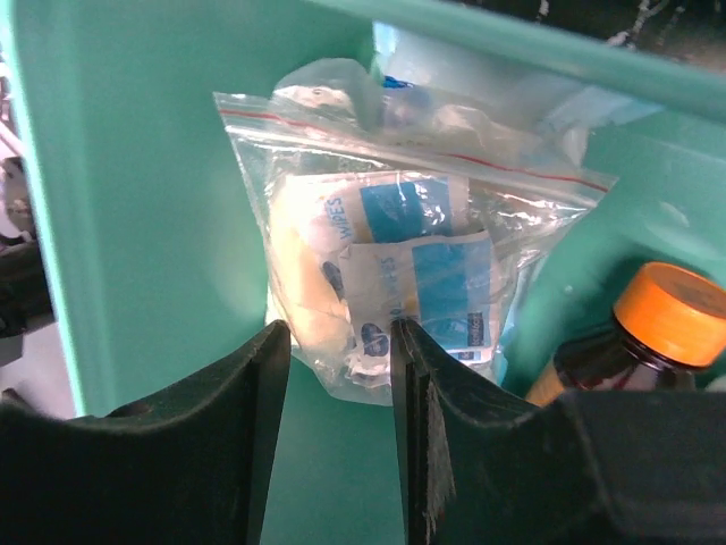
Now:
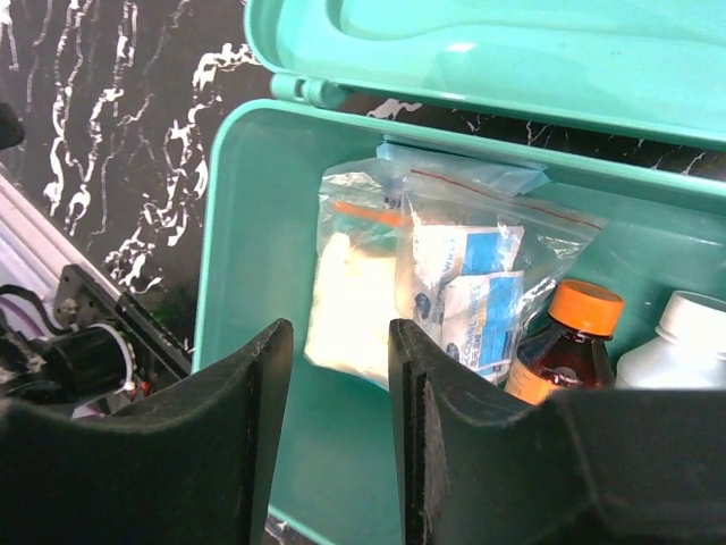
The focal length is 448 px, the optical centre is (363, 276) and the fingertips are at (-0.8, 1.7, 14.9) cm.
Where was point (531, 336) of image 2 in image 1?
[575, 340]
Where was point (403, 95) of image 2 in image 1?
out of view
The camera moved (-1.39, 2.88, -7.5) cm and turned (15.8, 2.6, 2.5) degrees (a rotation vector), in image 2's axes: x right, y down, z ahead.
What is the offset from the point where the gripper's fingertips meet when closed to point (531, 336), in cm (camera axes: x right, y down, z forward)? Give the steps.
In image 1: (575, 340)
Lens distortion: small
Corrected for the turn = (575, 340) rotated by (-15.8, -2.6, -2.5) degrees = (572, 462)
Disparity in y = 462 - 336 = 126 px
Pixels from centre = 462 - 276 = 186 px
Depth = (focal length · move down - pixels from centre · move ahead) / disparity = (448 · 2.88 - 186 · (-7.5)) / 126 = (1290.24 - (-1395)) / 126 = 2685.24 / 126 = 21.3 cm
Right of the camera = (x - centre x) · depth / focal length = (531 - 363) · 21.3 / 448 = 8.0 cm
Down from the camera = (y - centre y) · depth / focal length = (336 - 276) · 21.3 / 448 = 2.9 cm
Offset = (right, down, depth) - fingertips = (8.0, 2.9, 21.3) - (-0.8, 1.7, 14.9) = (8.8, 1.2, 6.4) cm
Between the fingers? no
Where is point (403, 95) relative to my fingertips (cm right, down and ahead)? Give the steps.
In image 1: out of view, so can't triangulate
Depth ≈ 13.6 cm
Right of the camera = (x - centre x) · depth / focal length = (403 - 363) · 13.6 / 448 = 1.2 cm
Down from the camera = (y - centre y) · depth / focal length = (95 - 276) · 13.6 / 448 = -5.5 cm
Offset = (right, down, depth) - fingertips = (1.2, -5.5, 13.6) - (-0.8, 1.7, 14.9) = (2.0, -7.2, -1.3) cm
Between the fingers? no
